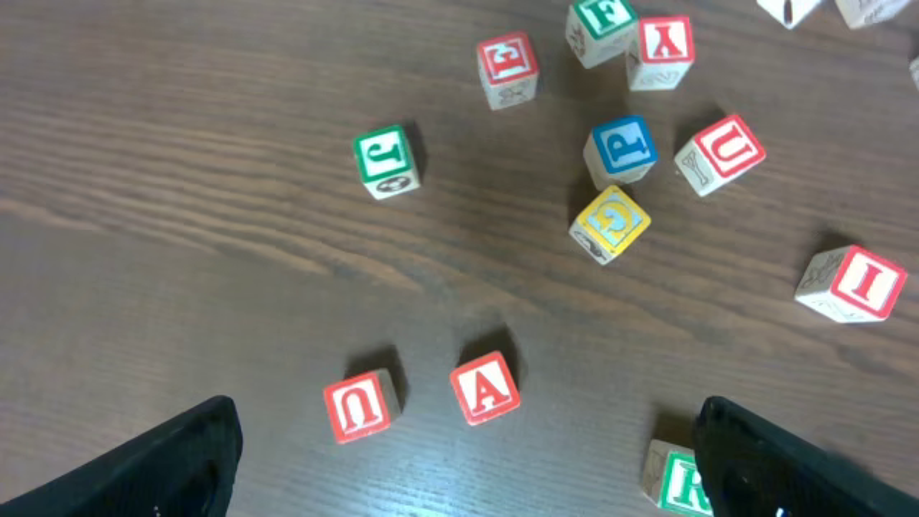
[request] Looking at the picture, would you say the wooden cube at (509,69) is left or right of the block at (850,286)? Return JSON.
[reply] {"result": "left"}
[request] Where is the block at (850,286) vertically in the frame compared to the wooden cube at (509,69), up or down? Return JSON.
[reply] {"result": "down"}
